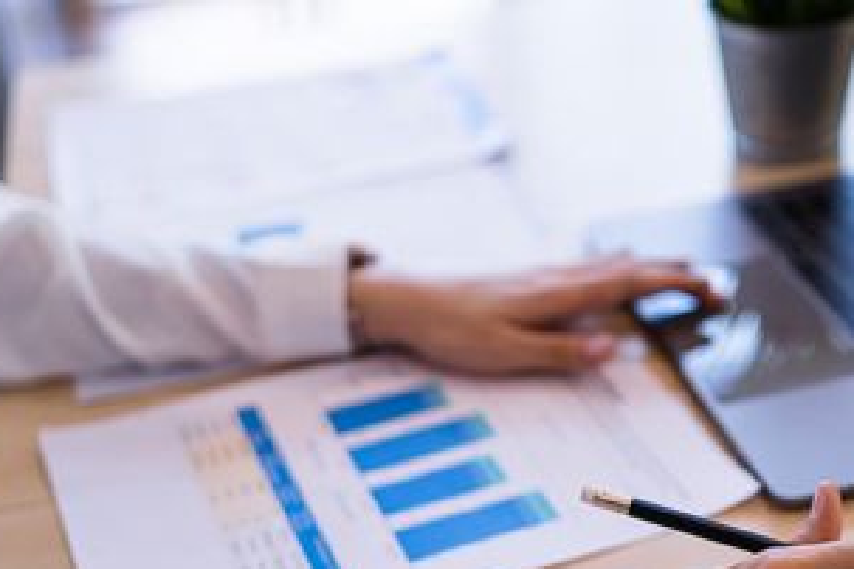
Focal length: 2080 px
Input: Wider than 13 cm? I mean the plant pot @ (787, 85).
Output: No
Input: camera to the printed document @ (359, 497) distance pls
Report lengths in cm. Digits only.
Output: 85.0
